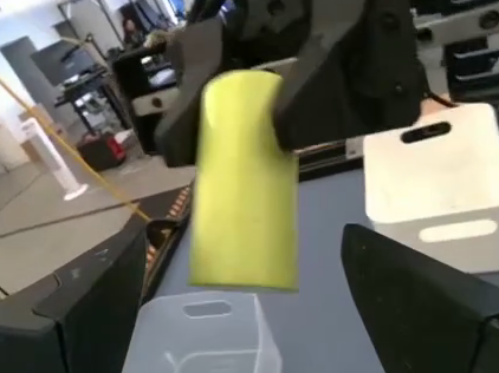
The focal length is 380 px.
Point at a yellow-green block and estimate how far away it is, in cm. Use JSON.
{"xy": [245, 188], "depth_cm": 9.6}
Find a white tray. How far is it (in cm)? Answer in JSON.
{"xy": [439, 182], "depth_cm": 45.9}
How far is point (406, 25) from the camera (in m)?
0.123
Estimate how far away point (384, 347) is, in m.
0.085
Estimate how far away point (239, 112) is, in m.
0.102
